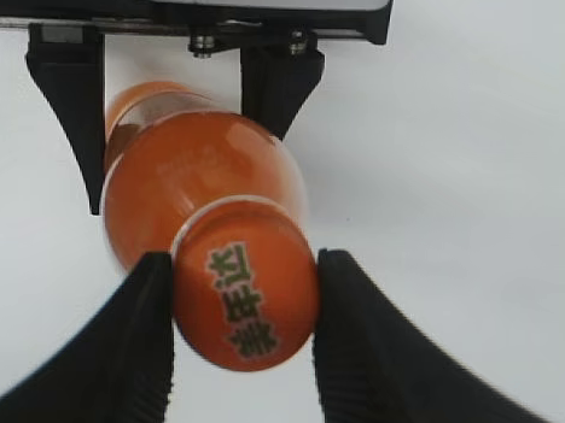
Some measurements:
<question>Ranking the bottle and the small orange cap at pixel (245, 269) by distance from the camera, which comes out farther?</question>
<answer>The bottle.</answer>
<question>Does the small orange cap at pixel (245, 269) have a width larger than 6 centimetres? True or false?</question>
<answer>False.</answer>
